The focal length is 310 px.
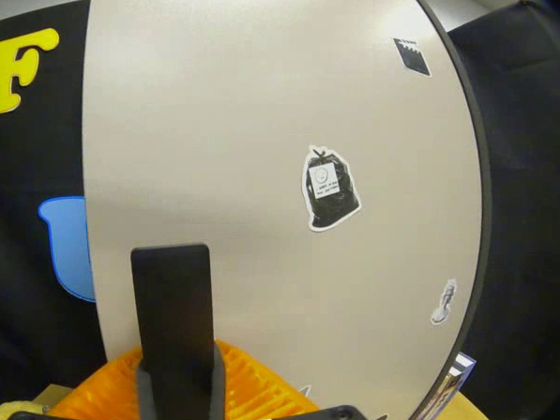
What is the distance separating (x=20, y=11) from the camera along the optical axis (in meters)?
0.506

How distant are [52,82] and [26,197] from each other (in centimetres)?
35.2

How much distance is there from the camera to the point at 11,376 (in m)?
0.476

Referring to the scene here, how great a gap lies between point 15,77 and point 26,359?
35.69 inches

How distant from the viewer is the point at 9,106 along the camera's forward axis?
0.516 meters

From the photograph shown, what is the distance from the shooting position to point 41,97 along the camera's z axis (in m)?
0.549

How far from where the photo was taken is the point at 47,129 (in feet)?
1.830

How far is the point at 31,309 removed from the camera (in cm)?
52.1

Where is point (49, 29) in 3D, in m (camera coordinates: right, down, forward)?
(-0.592, -0.617, 0.541)

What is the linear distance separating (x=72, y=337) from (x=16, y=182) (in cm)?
46.9

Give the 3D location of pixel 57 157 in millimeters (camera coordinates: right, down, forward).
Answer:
(-505, -149, 568)

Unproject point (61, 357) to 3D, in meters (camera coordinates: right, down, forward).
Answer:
(-0.516, 0.444, 0.544)

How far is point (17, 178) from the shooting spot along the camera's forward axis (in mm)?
530

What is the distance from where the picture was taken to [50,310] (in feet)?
1.777

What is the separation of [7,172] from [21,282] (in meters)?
0.324

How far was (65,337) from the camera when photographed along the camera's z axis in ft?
1.809
